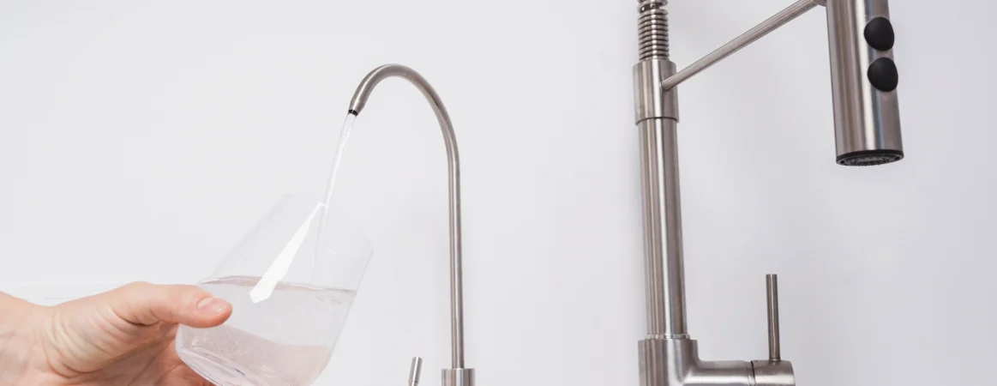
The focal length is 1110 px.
[INFO] camera-to-faucet neck @ x=453, y=196 distance (centimetres): 81.2
[INFO] camera-to-point x=33, y=147 distance (centimetres): 92.7
[INFO] camera-to-small metal lever @ x=772, y=316 distance (centimetres): 75.5
[INFO] camera-to-point x=485, y=319 distance (centimetres): 88.2
